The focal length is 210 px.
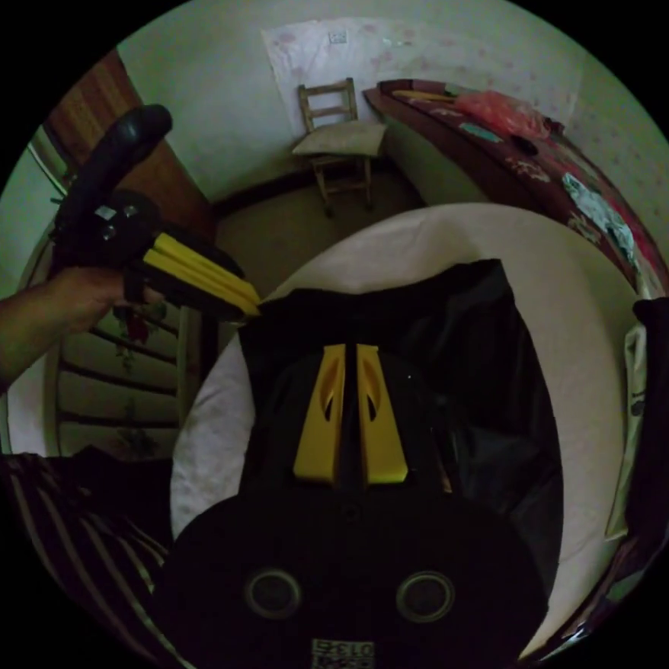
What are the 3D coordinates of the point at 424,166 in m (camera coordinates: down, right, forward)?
(-1.083, 0.546, 1.045)

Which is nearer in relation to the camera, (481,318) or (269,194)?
(481,318)

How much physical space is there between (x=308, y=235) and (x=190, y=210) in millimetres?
1068

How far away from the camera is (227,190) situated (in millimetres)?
1700

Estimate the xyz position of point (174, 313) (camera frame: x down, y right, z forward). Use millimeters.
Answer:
(-126, -861, 966)

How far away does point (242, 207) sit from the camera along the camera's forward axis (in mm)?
1913

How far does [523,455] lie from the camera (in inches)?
6.14

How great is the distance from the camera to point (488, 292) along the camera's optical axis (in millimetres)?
220

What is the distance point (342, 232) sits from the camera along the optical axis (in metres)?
1.533

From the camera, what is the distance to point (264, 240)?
1.665m

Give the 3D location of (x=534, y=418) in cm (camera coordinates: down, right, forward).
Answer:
(9.4, 23.2, 16.6)

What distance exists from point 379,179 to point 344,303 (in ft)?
6.721

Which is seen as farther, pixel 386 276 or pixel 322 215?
pixel 322 215

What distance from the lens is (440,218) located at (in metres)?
0.292

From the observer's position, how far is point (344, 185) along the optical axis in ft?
4.804

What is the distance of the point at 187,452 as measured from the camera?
0.226m

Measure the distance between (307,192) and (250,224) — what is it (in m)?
0.611

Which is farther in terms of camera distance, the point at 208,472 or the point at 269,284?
the point at 269,284

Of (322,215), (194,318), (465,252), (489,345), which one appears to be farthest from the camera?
(322,215)

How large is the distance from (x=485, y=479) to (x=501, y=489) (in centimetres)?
2.9

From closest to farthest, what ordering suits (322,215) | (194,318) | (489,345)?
(489,345) → (194,318) → (322,215)

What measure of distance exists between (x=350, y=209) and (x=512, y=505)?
1.917 metres

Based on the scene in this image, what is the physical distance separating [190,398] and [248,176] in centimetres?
193.7
